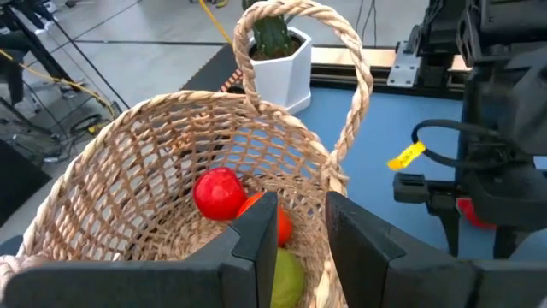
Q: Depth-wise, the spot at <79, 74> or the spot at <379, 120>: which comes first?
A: The spot at <379, 120>
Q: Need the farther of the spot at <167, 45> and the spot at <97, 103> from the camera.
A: The spot at <167, 45>
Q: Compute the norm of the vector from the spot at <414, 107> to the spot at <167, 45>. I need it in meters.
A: 3.34 m
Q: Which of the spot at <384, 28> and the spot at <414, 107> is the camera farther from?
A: The spot at <384, 28>
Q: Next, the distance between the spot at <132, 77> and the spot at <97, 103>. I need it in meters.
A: 0.52 m
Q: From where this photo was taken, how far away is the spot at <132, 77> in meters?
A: 2.87 m
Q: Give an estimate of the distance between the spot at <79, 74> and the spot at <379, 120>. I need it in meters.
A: 3.71 m
